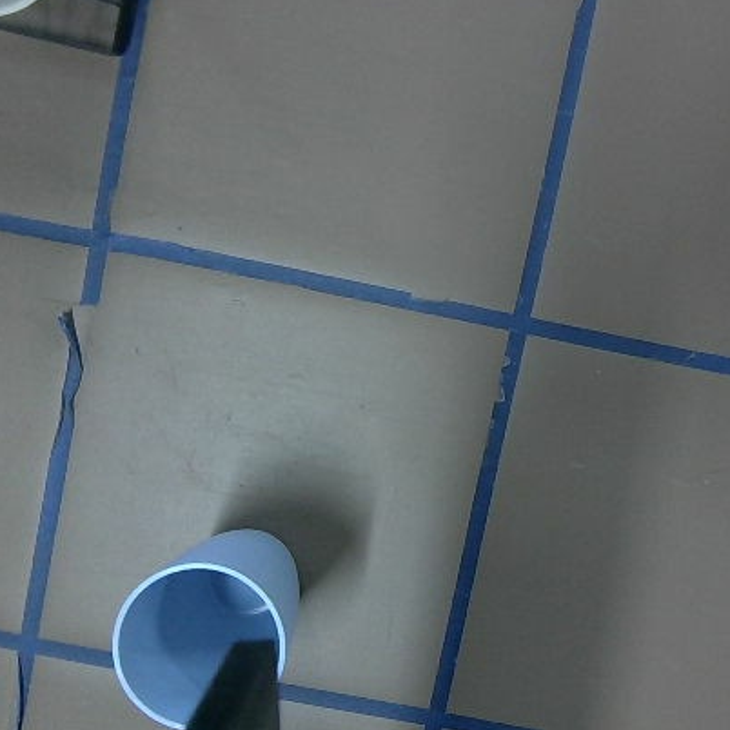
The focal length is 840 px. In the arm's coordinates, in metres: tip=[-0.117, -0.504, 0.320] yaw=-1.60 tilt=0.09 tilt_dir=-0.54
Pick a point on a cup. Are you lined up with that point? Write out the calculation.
Cup: at (164, 647)
Going straight down, the gripper lands at: (464, 441)
Error right in the picture ~ -0.153 m
Error up in the picture ~ -0.091 m
Picture right, in the arm's axes = (cos(yaw), sin(yaw)) = (cos(-1.60), sin(-1.60)) = (-0.029, -1.000)
Picture up, in the arm's axes = (-sin(yaw), cos(yaw)) = (1.000, -0.029)
Move = error right * picture right + error up * picture up = -0.153 * (-0.029, -1.000) + (-0.091) * (1.000, -0.029) = (-0.087, 0.156) m
New position = tip + move = (-0.117, -0.504) + (-0.087, 0.156) = (-0.204, -0.348) m
Length of the move = sqrt((-0.087)**2 + 0.156**2) = 0.179 m
Lined up (within 0.02 m)? 0.179 >= 0.02, so no
